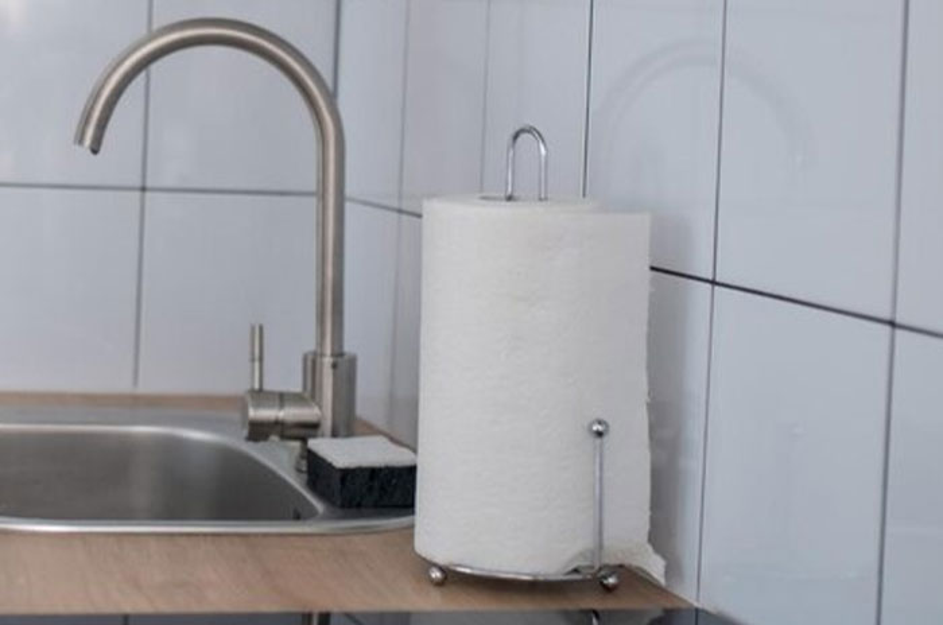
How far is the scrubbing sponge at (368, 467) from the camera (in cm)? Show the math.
Edges: (306, 470), (416, 472)
Real span ≈ 8.0 cm
Span in the image = √((416 - 306)² + (472 - 470)²) = 110 px
Focal length ≈ 2880 px
Distance = focal length × real span / span in the image = 2880 × 8.0 / 110 = 209.5 cm
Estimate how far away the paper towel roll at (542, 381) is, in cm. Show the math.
Edges: (547, 200), (539, 576)
Real span ≈ 22.5 cm
Span in the image = √((547 - 539)² + (576 - 200)²) = 376 px
Distance = focal length × real span / span in the image = 2880 × 22.5 / 376 = 172.3 cm
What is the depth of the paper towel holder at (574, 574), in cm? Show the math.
Edges: (428, 568), (618, 568)
Real span ≈ 11.5 cm
Span in the image = 618 - 428 = 190 px
Distance = focal length × real span / span in the image = 2880 × 11.5 / 190 = 174.3 cm
